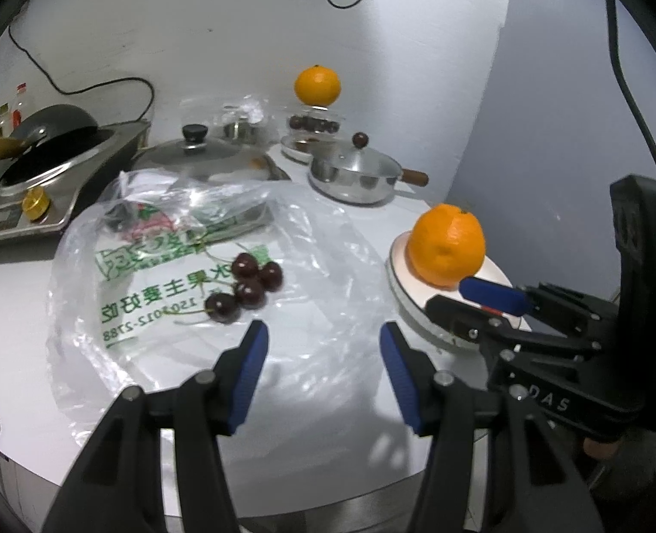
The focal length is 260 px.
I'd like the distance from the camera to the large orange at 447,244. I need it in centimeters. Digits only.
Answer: 25.2
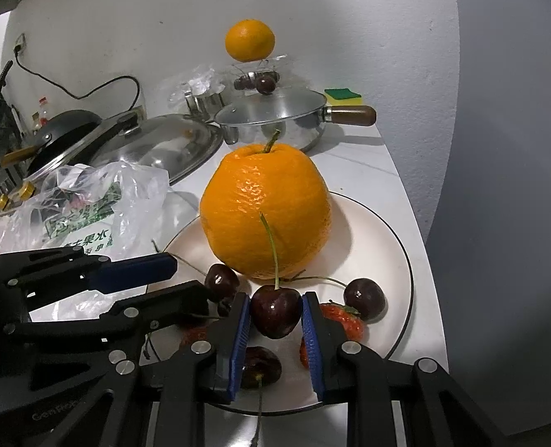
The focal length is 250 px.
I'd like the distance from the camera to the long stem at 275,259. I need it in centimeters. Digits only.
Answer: 14.5
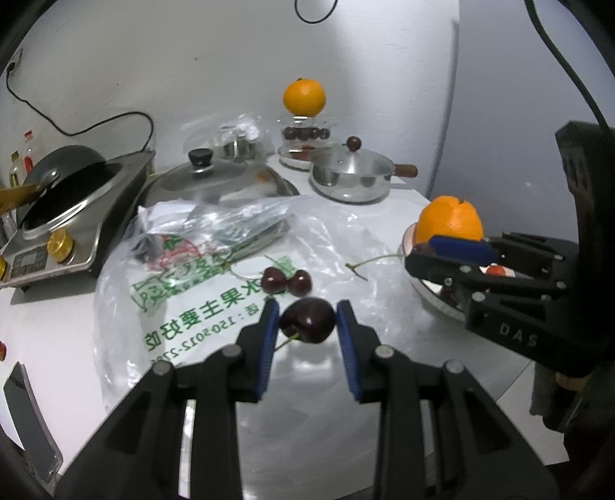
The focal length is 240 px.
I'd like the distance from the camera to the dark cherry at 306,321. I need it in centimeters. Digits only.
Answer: 11.2
